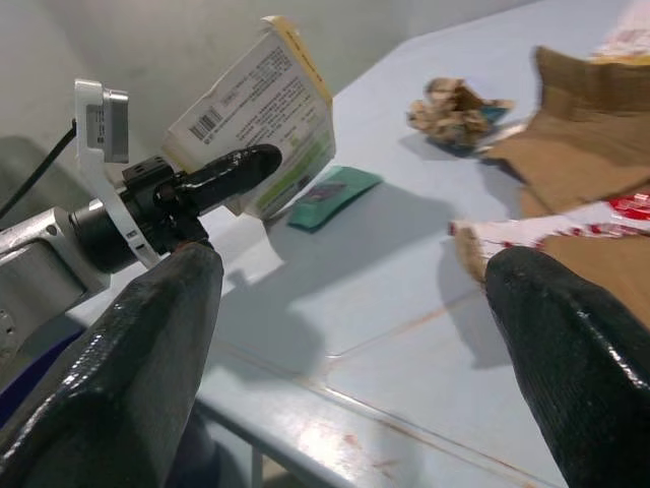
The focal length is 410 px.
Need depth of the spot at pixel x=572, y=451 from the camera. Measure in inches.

2.7

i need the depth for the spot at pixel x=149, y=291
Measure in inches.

2.8

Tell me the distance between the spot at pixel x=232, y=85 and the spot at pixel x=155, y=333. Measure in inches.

9.1

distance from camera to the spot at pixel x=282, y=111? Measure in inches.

11.2

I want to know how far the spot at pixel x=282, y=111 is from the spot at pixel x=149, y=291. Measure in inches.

9.2

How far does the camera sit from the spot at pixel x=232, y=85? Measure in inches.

10.3

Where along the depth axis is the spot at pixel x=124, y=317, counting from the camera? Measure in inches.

2.5

